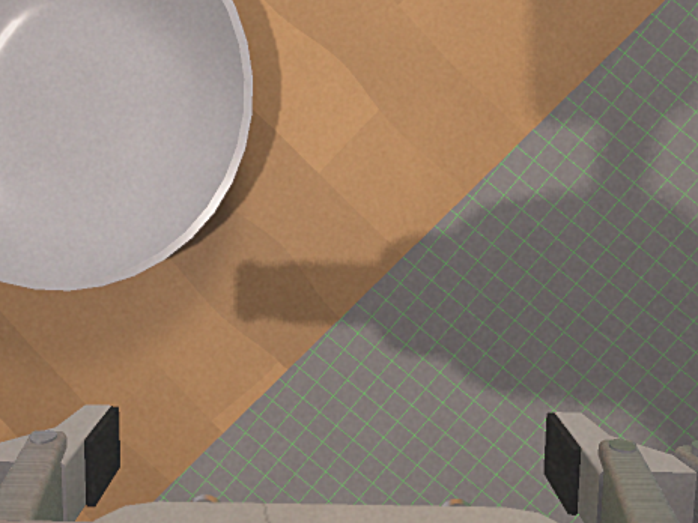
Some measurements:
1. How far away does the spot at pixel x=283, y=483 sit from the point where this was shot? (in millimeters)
282 mm from the camera.
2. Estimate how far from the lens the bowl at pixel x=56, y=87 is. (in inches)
Depth: 10.1 in.
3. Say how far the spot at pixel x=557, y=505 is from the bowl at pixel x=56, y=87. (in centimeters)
roughly 25.7 cm
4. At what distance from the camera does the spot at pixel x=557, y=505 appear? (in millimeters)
279 mm from the camera.
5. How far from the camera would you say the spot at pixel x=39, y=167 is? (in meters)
Depth: 0.261 m.
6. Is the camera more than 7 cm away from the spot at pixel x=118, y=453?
yep
